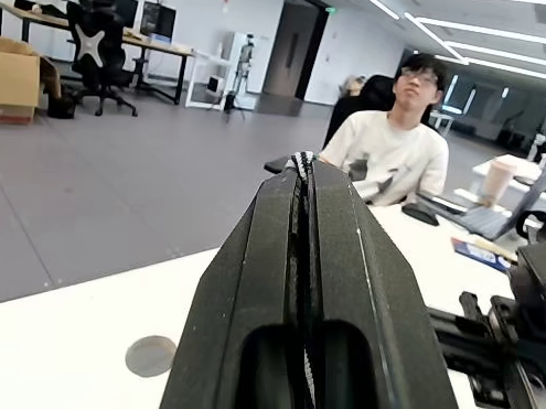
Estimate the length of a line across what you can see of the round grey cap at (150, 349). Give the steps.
Real size ≈ 4.2 cm
Endpoints: (150, 335), (150, 376)
Apparent size = 376 − 335 = 41 px
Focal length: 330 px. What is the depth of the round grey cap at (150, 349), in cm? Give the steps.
Distance = focal length × real size ÷ apparent size = 330 × 4.2 ÷ 41 = 33.8 cm
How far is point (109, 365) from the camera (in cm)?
32.3
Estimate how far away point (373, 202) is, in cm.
115.8
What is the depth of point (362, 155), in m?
1.168
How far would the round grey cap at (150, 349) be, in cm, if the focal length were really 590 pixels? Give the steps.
Distance = focal length × real size ÷ apparent size = 590 × 4.2 ÷ 41 = 60.4 cm
